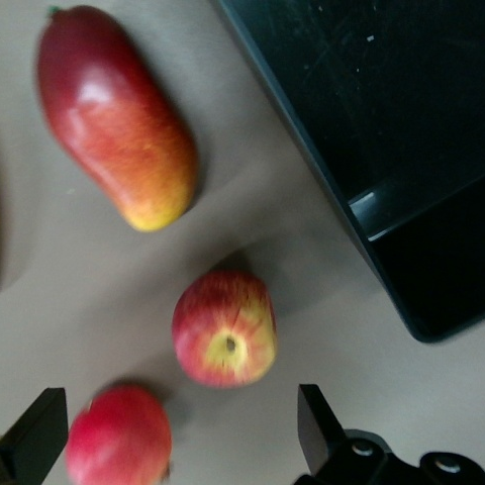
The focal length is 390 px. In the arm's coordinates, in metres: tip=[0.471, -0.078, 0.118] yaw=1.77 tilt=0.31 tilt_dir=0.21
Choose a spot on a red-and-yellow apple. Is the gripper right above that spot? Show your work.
Red-and-yellow apple: at (224, 328)
Spot straight below the gripper: (191, 293)
Error right in the image ≈ 0.020 m
Error up in the image ≈ -0.013 m
Image right, in the arm's axes = (cos(yaw), sin(yaw)) = (cos(1.77), sin(1.77)) = (-0.198, 0.980)
Image up, in the arm's axes = (-sin(yaw), cos(yaw)) = (-0.980, -0.198)
Move = error right · image right + error up · image up = 0.020 · (-0.198, 0.980) + (-0.013) · (-0.980, -0.198) = (0.009, 0.022) m
Goal = tip + move = (0.471, -0.078) + (0.009, 0.022) = (0.480, -0.056) m
Length of the move = √(0.009² + 0.022²) = 0.024 m
Lined up (within 0.02 m)? 0.024 ≥ 0.02, so no
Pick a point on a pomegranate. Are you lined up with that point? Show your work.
Pomegranate: at (118, 449)
Spot straight below the gripper: (191, 293)
Error right in the image ≈ -0.054 m
Error up in the image ≈ -0.109 m
Image right, in the arm's axes = (cos(yaw), sin(yaw)) = (cos(1.77), sin(1.77)) = (-0.198, 0.980)
Image up, in the arm's axes = (-sin(yaw), cos(yaw)) = (-0.980, -0.198)
Move = error right · image right + error up · image up = -0.054 · (-0.198, 0.980) + (-0.109) · (-0.980, -0.198) = (0.118, -0.031) m
Goal = tip + move = (0.471, -0.078) + (0.118, -0.031) = (0.589, -0.109) m
Length of the move = √(0.118² + (-0.031)²) = 0.122 m
Lined up (within 0.02 m)? 0.122 ≥ 0.02, so no
